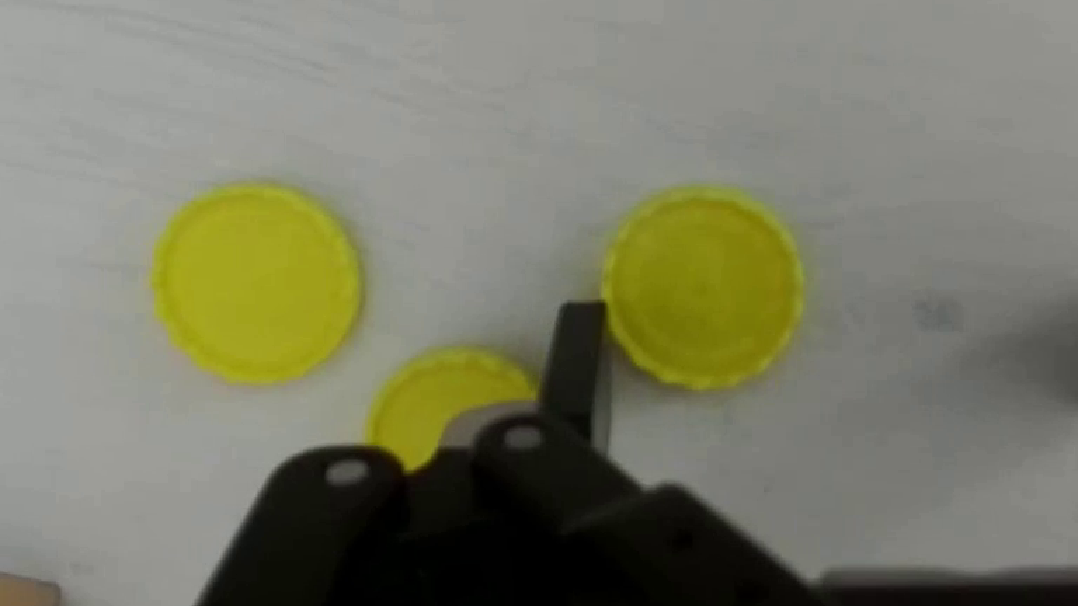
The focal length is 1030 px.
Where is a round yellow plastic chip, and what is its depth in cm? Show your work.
Pixel: (253, 270)
Endpoints: (183, 208), (329, 354)
Span in the image = √((329 - 183)² + (354 - 208)²) = 206 px
Physical span ≈ 3.2 cm
Depth = focal length · physical span / span in the image = 1030 · 3.2 / 206 = 16.0 cm
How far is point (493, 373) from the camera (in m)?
0.165
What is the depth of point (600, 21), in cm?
15.8
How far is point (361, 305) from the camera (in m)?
0.166
